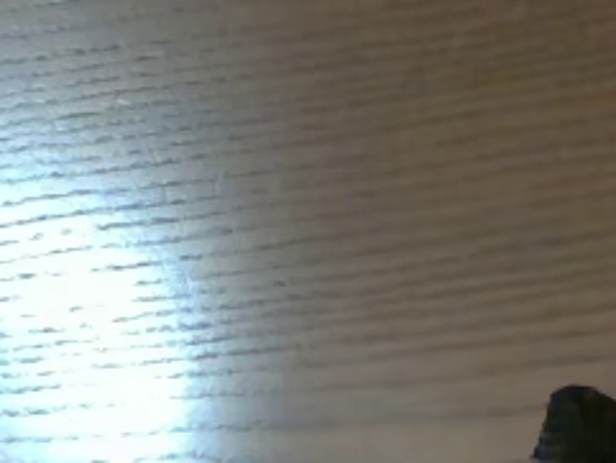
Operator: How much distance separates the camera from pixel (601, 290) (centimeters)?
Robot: 23.6
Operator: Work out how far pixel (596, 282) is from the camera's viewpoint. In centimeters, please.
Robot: 23.5
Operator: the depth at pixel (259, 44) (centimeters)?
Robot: 19.3
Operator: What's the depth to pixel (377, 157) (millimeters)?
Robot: 210
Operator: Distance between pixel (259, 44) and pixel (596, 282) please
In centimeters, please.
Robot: 11.0
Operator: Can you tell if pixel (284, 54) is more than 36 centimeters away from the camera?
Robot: no
